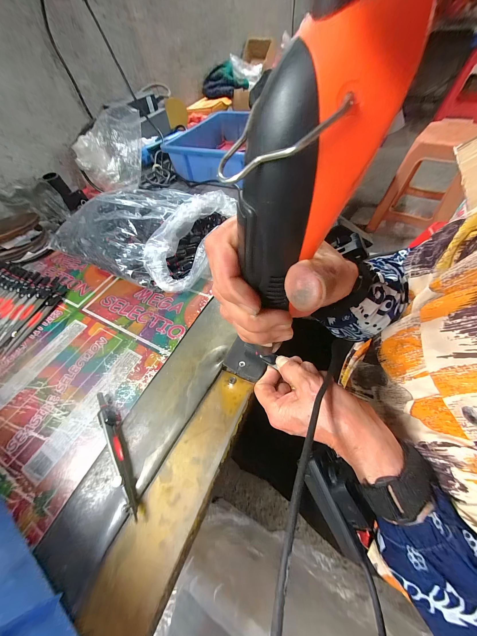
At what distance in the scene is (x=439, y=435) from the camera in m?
0.180

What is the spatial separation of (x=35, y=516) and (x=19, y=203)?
0.582 m

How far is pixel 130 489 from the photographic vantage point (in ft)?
0.648

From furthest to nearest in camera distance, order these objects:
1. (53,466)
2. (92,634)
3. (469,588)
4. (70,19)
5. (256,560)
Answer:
1. (70,19)
2. (256,560)
3. (53,466)
4. (92,634)
5. (469,588)

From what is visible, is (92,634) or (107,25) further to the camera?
(107,25)

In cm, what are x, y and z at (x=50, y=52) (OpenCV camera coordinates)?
(-38.5, -54.3, 44.1)

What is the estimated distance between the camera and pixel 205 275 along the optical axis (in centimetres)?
36.0

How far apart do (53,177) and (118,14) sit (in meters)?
0.463

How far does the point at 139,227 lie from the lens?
1.196 feet

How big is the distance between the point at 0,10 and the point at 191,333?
661mm

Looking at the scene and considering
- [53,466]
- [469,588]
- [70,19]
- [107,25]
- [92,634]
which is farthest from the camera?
[107,25]

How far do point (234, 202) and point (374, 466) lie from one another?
0.407m

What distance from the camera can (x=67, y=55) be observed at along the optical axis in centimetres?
46.5

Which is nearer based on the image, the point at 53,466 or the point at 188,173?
the point at 53,466

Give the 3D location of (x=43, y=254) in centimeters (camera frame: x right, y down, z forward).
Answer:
(-39.1, -12.7, 43.2)

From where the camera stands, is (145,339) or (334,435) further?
(145,339)

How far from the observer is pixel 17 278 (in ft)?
1.177

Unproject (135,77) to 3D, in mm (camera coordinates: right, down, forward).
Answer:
(-303, -708, 635)

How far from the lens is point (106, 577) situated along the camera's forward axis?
17.3cm

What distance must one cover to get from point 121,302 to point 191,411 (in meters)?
0.213

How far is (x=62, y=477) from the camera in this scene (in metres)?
0.215

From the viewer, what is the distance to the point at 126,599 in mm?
165

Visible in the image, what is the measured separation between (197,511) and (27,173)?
704 mm
